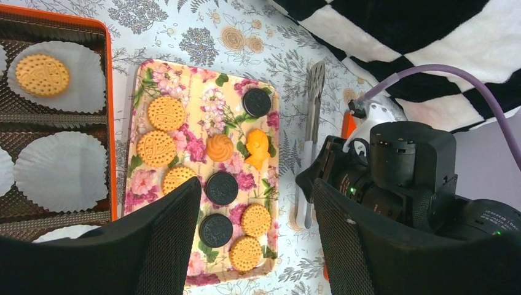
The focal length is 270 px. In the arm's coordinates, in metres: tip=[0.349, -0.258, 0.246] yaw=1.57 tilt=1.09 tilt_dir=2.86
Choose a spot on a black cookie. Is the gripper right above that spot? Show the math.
Black cookie: pixel (215, 230)
Going straight down, the gripper lands at: (176, 186)
Error right in the picture ~ 0.052 m
Error up in the picture ~ -0.058 m
Picture right, in the arm's axes = (cos(yaw), sin(yaw)) = (cos(1.57), sin(1.57)) = (0.001, 1.000)
Picture up, in the arm's axes = (-sin(yaw), cos(yaw)) = (-1.000, 0.001)
Move = error right * picture right + error up * picture up = 0.052 * (0.001, 1.000) + (-0.058) * (-1.000, 0.001) = (0.058, 0.052) m
Goal = tip + move = (0.349, -0.258) + (0.058, 0.052) = (0.407, -0.206) m
Length of the move = sqrt(0.058**2 + 0.052**2) = 0.078 m
Lined up (within 0.02 m)? 0.078 >= 0.02, so no
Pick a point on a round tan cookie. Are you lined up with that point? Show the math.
Round tan cookie: pixel (42, 73)
Going straight down, the gripper lands at: (176, 186)
Error right in the picture ~ -0.154 m
Error up in the picture ~ 0.123 m
Picture right, in the arm's axes = (cos(yaw), sin(yaw)) = (cos(1.57), sin(1.57)) = (0.001, 1.000)
Picture up, in the arm's axes = (-sin(yaw), cos(yaw)) = (-1.000, 0.001)
Move = error right * picture right + error up * picture up = -0.154 * (0.001, 1.000) + 0.123 * (-1.000, 0.001) = (-0.123, -0.154) m
Goal = tip + move = (0.349, -0.258) + (-0.123, -0.154) = (0.226, -0.412) m
Length of the move = sqrt((-0.123)**2 + (-0.154)**2) = 0.197 m
Lined up (within 0.02 m)? 0.197 >= 0.02, so no
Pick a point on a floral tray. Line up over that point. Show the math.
Floral tray: pixel (209, 91)
Going straight down, the gripper lands at: (176, 186)
Error right in the picture ~ 0.040 m
Error up in the picture ~ 0.141 m
Picture right, in the arm's axes = (cos(yaw), sin(yaw)) = (cos(1.57), sin(1.57)) = (0.001, 1.000)
Picture up, in the arm's axes = (-sin(yaw), cos(yaw)) = (-1.000, 0.001)
Move = error right * picture right + error up * picture up = 0.040 * (0.001, 1.000) + 0.141 * (-1.000, 0.001) = (-0.141, 0.040) m
Goal = tip + move = (0.349, -0.258) + (-0.141, 0.040) = (0.208, -0.218) m
Length of the move = sqrt((-0.141)**2 + 0.040**2) = 0.147 m
Lined up to begin with (within 0.02 m)? 0.147 >= 0.02, so no
